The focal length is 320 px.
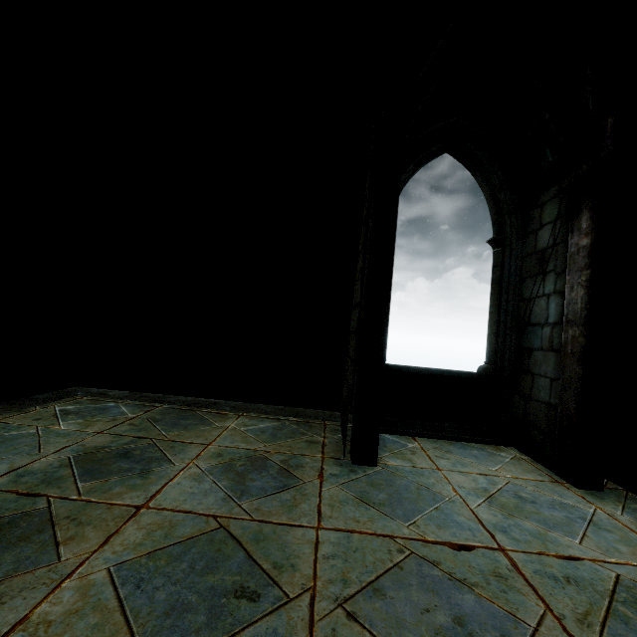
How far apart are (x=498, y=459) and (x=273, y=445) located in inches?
104

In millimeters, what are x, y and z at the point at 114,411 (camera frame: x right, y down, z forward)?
(-2699, 1234, 4223)

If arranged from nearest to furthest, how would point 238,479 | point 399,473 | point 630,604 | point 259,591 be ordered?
point 259,591 → point 630,604 → point 238,479 → point 399,473

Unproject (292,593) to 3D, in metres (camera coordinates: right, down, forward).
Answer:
(-0.13, 1.37, 1.58)

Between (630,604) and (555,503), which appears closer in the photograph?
(630,604)

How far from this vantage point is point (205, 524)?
2062mm

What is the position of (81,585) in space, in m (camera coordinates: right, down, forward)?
(-1.13, 1.27, 1.52)

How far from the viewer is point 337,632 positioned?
1400 mm

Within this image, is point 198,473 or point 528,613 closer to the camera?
point 528,613

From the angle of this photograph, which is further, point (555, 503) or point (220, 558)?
point (555, 503)

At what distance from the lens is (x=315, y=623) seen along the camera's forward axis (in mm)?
1433

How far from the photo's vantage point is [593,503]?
2854 mm

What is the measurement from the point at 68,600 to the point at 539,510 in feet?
10.5

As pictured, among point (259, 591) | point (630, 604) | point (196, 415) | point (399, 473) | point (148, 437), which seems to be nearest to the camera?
point (259, 591)

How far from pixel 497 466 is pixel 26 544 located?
4014 millimetres

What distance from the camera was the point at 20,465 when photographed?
2594 millimetres

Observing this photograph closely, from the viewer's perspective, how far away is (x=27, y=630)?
1.29 meters

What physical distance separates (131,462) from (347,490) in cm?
191

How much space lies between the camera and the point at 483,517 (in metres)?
2.45

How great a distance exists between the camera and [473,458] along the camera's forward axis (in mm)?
3703

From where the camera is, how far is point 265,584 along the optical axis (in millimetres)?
1623

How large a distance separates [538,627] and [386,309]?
2.37 metres

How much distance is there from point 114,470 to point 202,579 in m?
1.52
